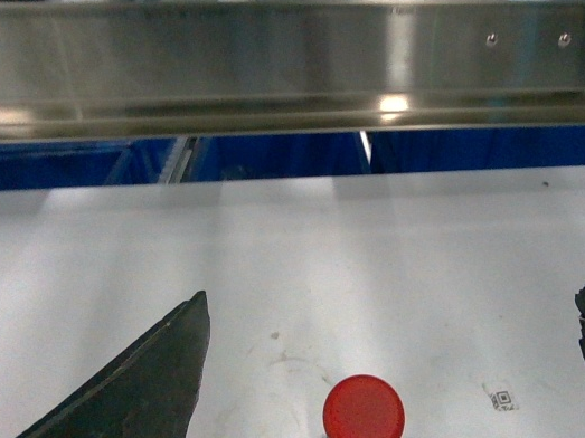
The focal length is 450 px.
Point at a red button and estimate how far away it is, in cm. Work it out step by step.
Location: (364, 418)
Endpoints: (323, 417), (404, 417)
Size in the image = 404 - 323 = 81 px
True size ≈ 3.6 cm
Distance = focal length × true size / size in the image = 450 × 3.6 / 81 = 20.0 cm
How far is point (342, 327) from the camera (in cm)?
32.2
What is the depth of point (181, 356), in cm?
8.5
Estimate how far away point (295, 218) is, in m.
0.399
